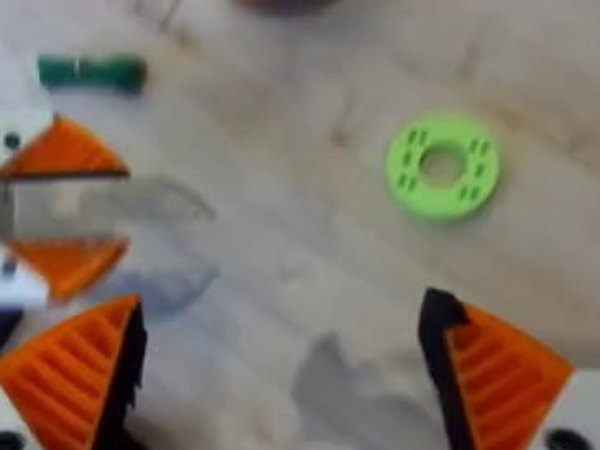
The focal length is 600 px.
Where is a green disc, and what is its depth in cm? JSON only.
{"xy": [447, 132], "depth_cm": 48.0}
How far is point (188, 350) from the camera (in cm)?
52.7
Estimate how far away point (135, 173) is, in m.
0.546
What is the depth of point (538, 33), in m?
0.493
